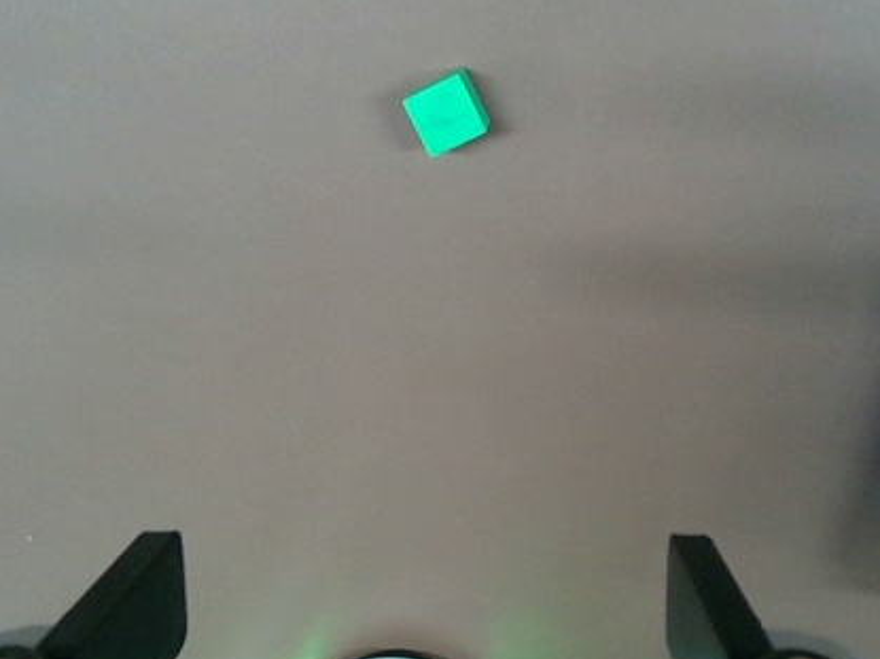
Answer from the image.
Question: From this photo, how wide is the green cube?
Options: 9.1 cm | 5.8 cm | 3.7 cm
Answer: 3.7 cm

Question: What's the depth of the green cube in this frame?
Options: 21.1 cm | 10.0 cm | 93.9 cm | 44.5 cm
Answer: 44.5 cm

